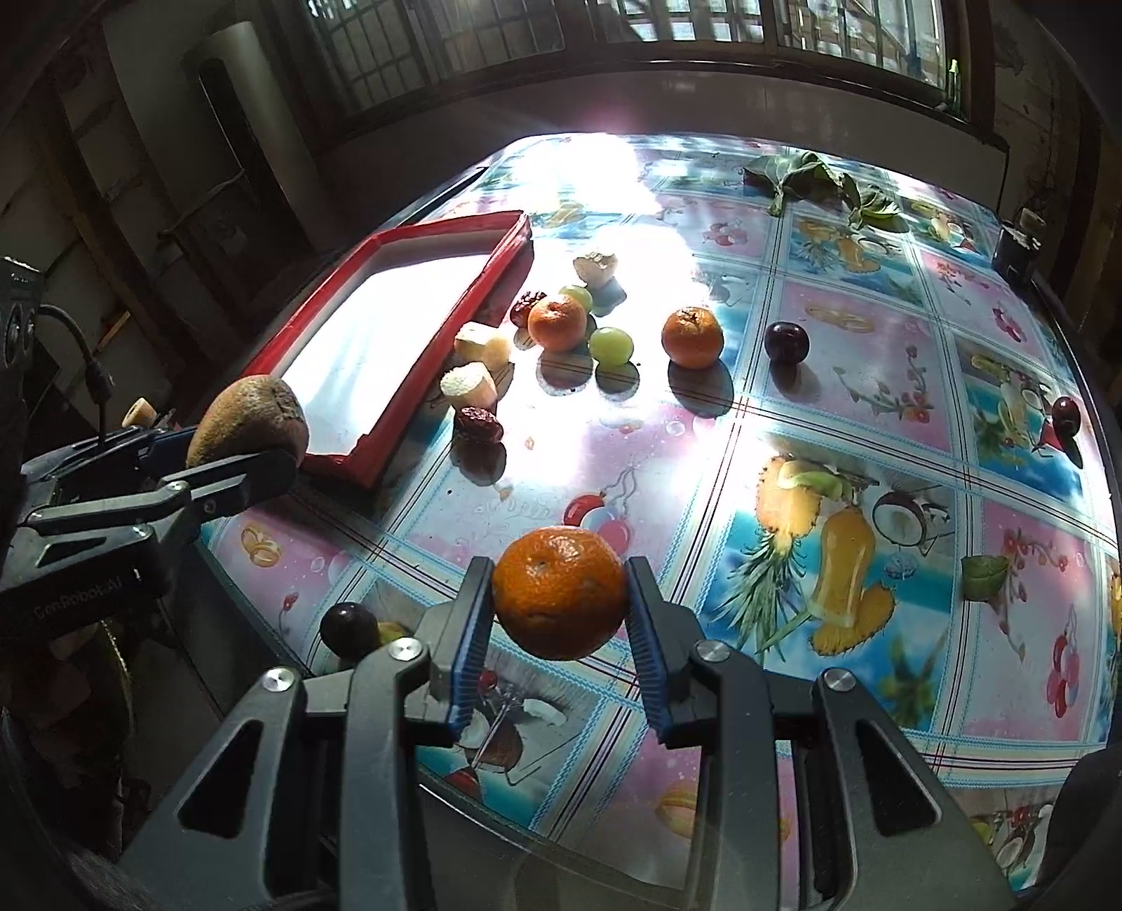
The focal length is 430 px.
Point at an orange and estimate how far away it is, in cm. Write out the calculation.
Position in the image: (559, 583)
Endpoints: (492, 592), (627, 592)
Size in pixels = 627 − 492 = 135 px
True size ≈ 3.4 cm
Distance from the camera = focal length × true size ÷ size in pixels = 430 × 3.4 ÷ 135 = 10.8 cm
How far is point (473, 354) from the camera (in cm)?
26.0
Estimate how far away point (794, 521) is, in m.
0.173
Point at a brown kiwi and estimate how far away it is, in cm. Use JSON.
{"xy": [254, 415], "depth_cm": 12.4}
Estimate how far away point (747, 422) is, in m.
0.210
